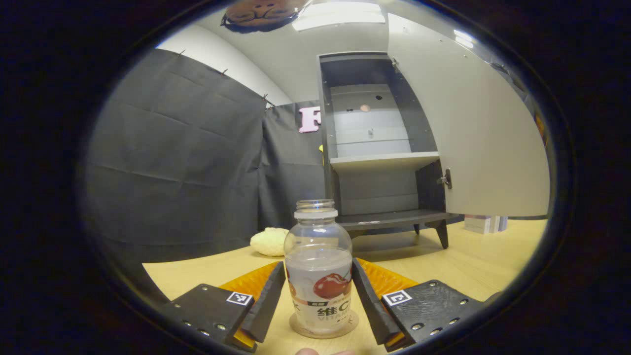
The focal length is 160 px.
**How far into the scene is the grey cabinet at (380, 163), counting from the camera? (in cm)**
13.5cm.

**Need depth of point (358, 175) from the camera. (in cm)**
19.7cm.

**Seen from the camera, which is farther off, point (278, 125) or point (279, 190)?**
Point (278, 125).

**Estimate how far point (425, 124) lies from the grey cabinet at (380, 163) in the physical scene. (in cm)**
7.6cm.

**Which of these is closer to the viewer: point (425, 124) or point (374, 149)?**
Point (425, 124).

**Need the farther of point (406, 221) and point (238, 161) from the camera.**
Point (238, 161).

